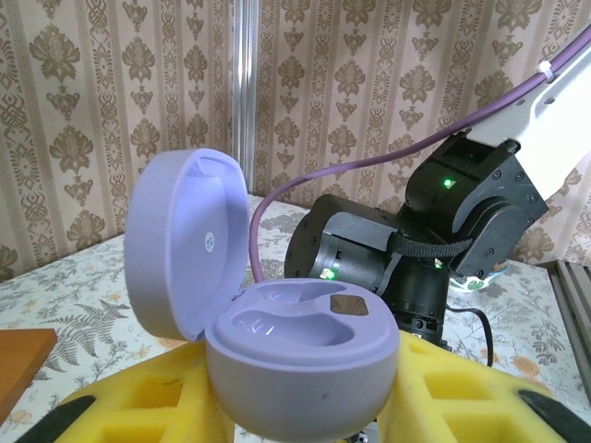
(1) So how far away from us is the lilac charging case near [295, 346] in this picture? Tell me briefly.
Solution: 59 millimeters from the camera.
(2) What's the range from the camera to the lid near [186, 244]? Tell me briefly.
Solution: It's about 79 millimeters away.
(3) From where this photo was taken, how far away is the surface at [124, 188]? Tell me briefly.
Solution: It's roughly 652 millimeters from the lens.
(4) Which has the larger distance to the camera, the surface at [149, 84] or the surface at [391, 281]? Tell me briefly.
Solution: The surface at [149, 84] is further away.
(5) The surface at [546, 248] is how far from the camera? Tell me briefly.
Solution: I'd estimate 694 millimeters.
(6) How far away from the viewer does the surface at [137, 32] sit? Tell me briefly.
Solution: About 602 millimeters.
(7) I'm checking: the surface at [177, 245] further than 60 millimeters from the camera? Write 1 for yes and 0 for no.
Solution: 1
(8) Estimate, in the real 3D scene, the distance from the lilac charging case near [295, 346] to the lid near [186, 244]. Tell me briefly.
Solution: Best guess: 35 millimeters.
